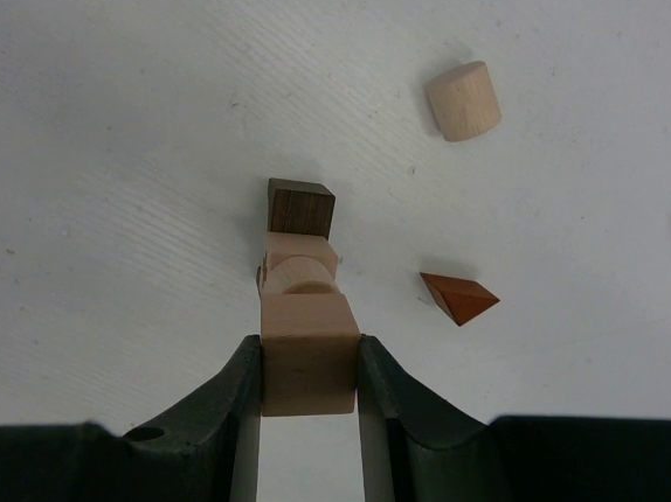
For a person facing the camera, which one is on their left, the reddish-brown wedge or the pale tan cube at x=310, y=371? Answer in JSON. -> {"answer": "the reddish-brown wedge"}
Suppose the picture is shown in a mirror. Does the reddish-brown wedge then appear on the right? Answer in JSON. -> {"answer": "no"}
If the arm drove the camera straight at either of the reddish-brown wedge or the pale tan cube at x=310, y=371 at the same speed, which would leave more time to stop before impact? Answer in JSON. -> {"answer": "the reddish-brown wedge"}
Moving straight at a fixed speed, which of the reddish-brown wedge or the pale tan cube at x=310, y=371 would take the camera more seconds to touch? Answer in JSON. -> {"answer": "the reddish-brown wedge"}
